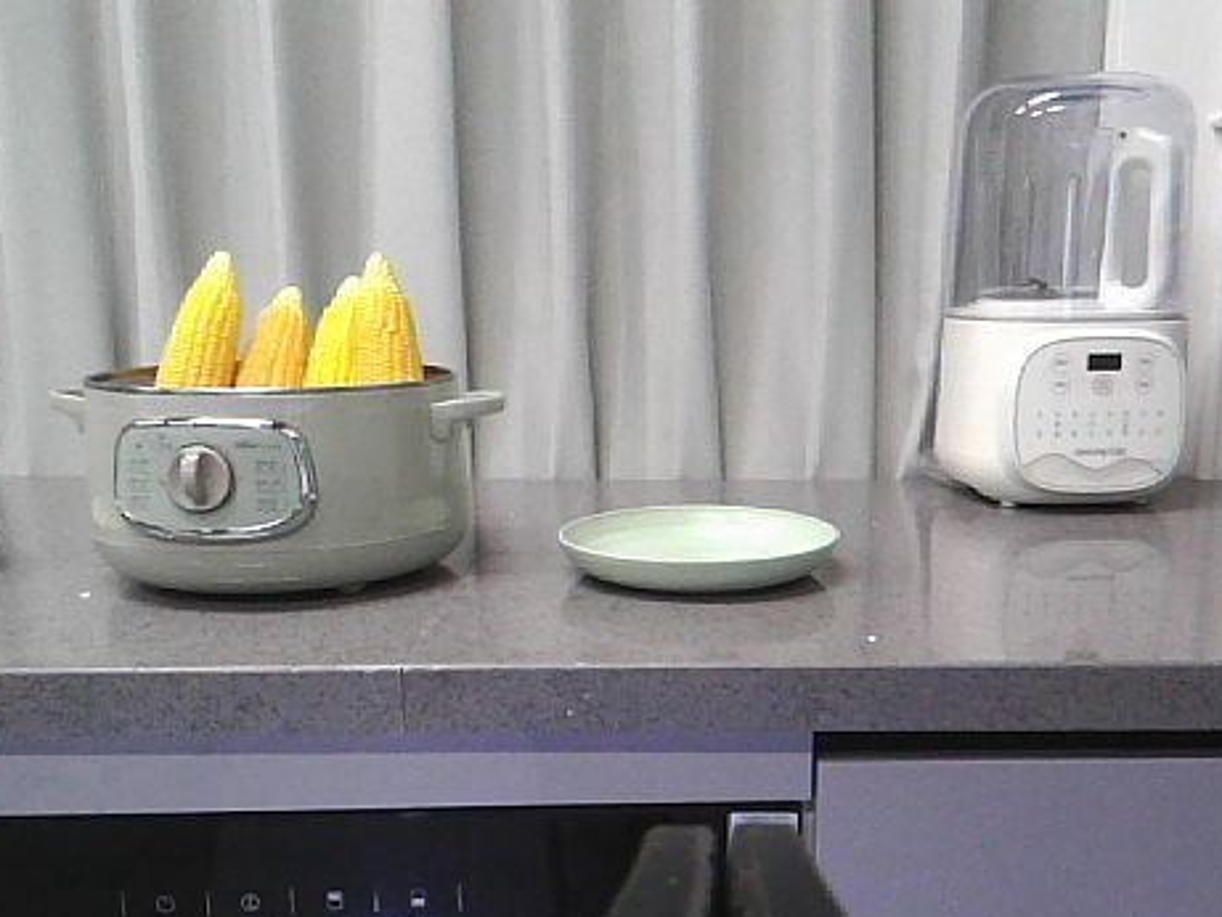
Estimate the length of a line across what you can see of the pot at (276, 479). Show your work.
Physical size ~ 12.0 cm
Edges: (276, 389), (278, 588)
Size in pixels = sqrt((278 - 276)**2 + (588 - 389)**2) = 199 px
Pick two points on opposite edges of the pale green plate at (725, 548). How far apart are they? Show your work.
Physical size ~ 17.8 cm
Edges: (563, 548), (833, 548)
Size in pixels = 833 - 563 = 270 px
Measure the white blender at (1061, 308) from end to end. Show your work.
Physical size ~ 35.6 cm
Edges: (1057, 500), (1068, 77)
Size in pixels = sqrt((1068 - 1057)**2 + (500 - 77)**2) = 423 px
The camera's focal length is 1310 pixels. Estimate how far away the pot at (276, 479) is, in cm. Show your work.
Distance = focal length * physical size / size in pixels = 1310 * 12.0 / 199 = 79.0 cm
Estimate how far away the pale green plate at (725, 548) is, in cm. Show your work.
Distance = focal length * physical size / size in pixels = 1310 * 17.8 / 270 = 86.4 cm
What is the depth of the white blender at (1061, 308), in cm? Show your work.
Distance = focal length * physical size / size in pixels = 1310 * 35.6 / 423 = 110.3 cm
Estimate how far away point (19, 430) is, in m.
1.297
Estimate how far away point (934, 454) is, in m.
1.257
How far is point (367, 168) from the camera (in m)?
1.244
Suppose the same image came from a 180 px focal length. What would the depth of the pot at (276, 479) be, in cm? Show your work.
Distance = focal length * physical size / size in pixels = 180 * 12.0 / 199 = 10.9 cm
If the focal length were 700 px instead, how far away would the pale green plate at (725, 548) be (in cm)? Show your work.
Distance = focal length * physical size / size in pixels = 700 * 17.8 / 270 = 46.1 cm
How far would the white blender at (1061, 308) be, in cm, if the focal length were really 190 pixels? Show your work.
Distance = focal length * physical size / size in pixels = 190 * 35.6 / 423 = 16.0 cm
